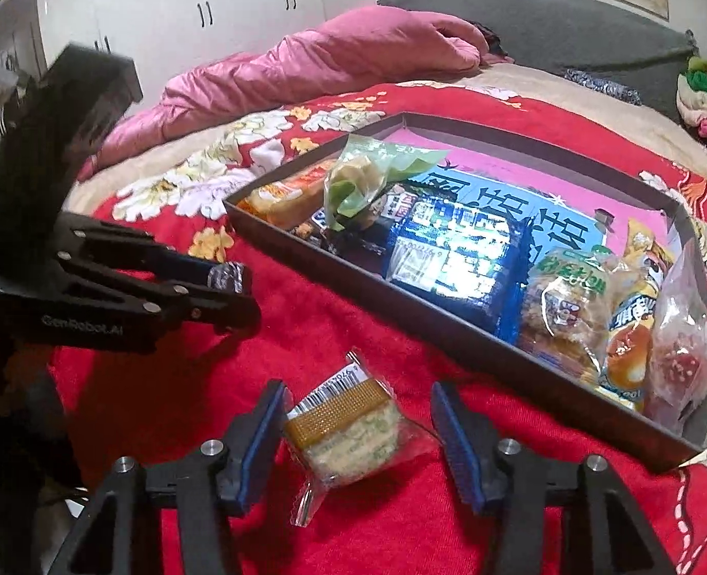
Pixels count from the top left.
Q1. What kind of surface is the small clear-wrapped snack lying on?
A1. It is lying on a red, floral-patterned bed cover.

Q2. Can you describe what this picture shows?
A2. Black gripper jaws surround a clear-wrapped snack on a bed, next to a shallow box holding various packaged foods, with a second gripper at the left.

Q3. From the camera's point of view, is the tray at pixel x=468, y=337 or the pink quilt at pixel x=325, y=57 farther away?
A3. pink quilt

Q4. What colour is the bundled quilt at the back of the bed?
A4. Pink

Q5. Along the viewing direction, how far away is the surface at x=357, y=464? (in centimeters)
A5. 8.5

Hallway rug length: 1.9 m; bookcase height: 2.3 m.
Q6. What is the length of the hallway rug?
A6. The hallway rug is 1.9 m long.

